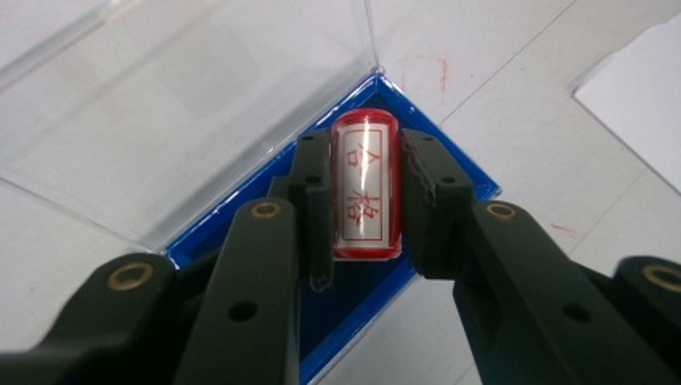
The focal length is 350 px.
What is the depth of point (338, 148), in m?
0.11
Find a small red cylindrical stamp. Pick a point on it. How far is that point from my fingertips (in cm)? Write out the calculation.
Where the fingertips would meet: pixel (355, 177), depth ≈ 10.8 cm
Small red cylindrical stamp: pixel (365, 130), depth ≈ 10.7 cm
Forward = object depth - fingertip depth = 10.7 - 10.8 = -0.1 cm
Right of the fingertips ≈ 0.3 cm
Down from the fingertips ≈ -1.4 cm
Distance = √(forward² + right² + down²) = √((-0.1)² + 0.3² + (-1.4)²) = 1.4 cm
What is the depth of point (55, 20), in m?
0.19
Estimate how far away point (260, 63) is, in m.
0.19
